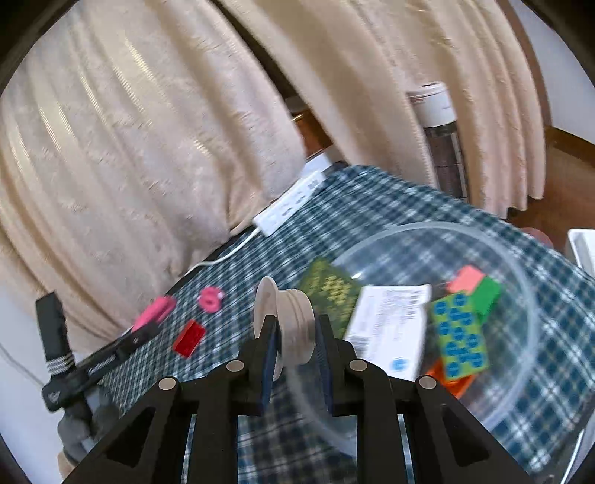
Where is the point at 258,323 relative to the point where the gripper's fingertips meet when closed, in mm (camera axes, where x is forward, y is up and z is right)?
(26, -6, -29)

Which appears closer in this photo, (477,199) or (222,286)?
(222,286)

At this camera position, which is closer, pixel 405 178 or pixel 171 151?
pixel 171 151

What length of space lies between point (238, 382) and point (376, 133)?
0.558 meters

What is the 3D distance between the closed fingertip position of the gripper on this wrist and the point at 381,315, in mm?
83

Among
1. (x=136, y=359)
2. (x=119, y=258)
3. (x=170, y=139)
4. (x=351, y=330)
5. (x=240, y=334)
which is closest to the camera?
(x=351, y=330)

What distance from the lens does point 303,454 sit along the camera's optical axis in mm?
151

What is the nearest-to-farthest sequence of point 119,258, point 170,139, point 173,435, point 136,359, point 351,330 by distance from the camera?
point 173,435, point 351,330, point 170,139, point 136,359, point 119,258

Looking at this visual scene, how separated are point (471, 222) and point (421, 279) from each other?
0.335 feet

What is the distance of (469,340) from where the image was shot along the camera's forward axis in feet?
0.375

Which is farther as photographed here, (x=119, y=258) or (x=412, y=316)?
(x=119, y=258)

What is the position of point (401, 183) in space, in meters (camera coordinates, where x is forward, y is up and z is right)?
(0.346, 0.134, 0.175)

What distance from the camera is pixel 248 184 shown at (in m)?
0.515

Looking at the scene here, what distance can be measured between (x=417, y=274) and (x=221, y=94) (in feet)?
1.368

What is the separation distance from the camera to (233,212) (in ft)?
1.745

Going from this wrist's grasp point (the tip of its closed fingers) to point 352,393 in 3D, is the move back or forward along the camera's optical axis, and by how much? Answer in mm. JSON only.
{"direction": "back", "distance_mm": 62}

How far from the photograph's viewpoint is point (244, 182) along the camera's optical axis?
51.7cm

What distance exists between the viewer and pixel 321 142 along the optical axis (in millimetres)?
534

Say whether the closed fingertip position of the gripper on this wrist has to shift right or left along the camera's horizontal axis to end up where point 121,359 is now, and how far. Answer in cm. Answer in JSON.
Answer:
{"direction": "left", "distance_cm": 17.2}

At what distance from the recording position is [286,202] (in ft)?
1.546

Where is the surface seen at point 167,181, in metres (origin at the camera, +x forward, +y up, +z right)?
(0.391, 0.163, -0.266)

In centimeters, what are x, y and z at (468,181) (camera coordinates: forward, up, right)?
(52.1, 24.3, 50.9)

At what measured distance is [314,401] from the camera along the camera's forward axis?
16.2 cm

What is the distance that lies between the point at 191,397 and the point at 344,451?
11.8 centimetres

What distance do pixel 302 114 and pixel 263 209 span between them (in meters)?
0.267

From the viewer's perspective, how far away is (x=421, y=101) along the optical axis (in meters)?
0.365

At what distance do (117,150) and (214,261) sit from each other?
1.250 feet
